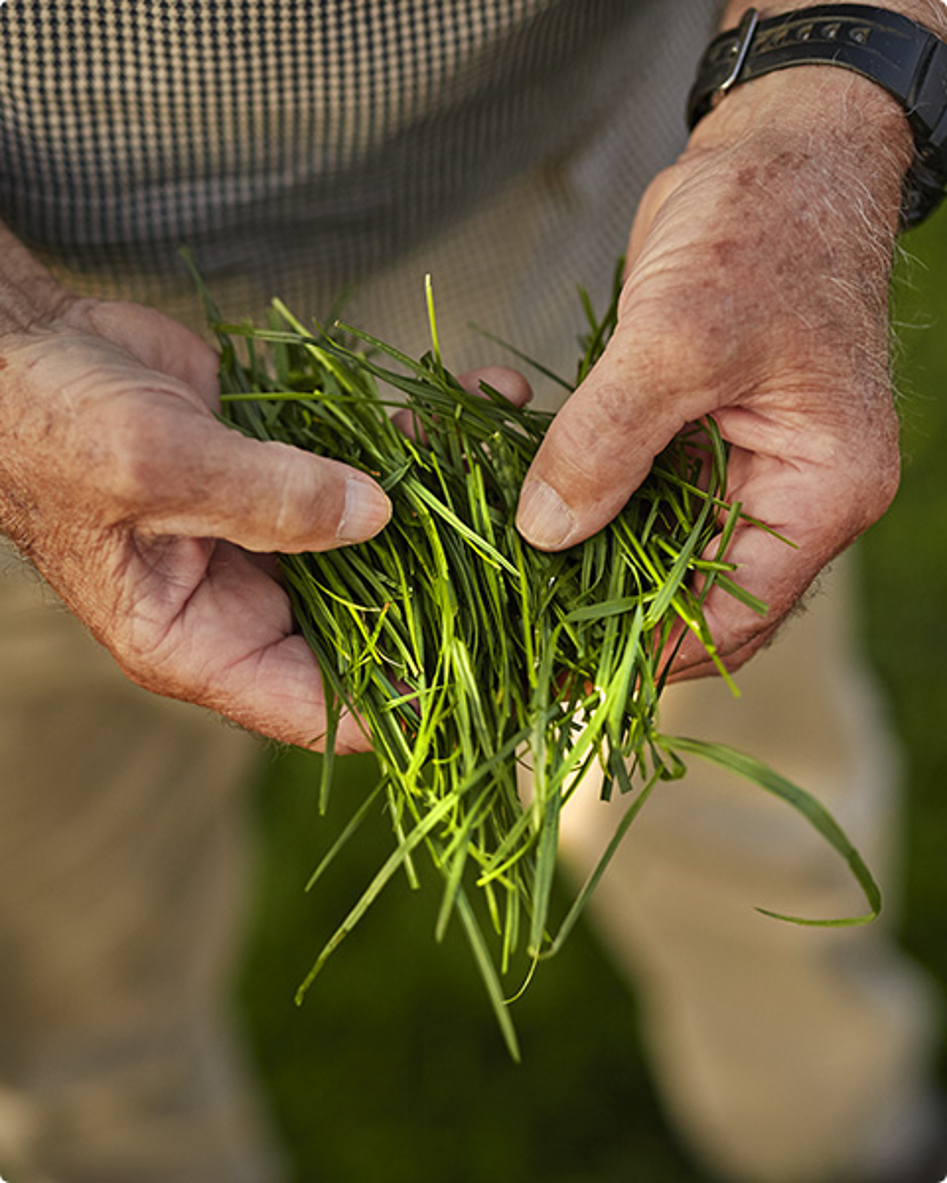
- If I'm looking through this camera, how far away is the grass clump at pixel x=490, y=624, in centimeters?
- 49.9 cm, roughly.
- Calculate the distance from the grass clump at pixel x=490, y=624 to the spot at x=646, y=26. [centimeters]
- My estimate is 24.5 cm.
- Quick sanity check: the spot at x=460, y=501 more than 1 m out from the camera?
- No
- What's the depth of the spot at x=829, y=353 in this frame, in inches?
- Looks like 19.7 in.
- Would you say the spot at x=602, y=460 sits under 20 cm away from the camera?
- No
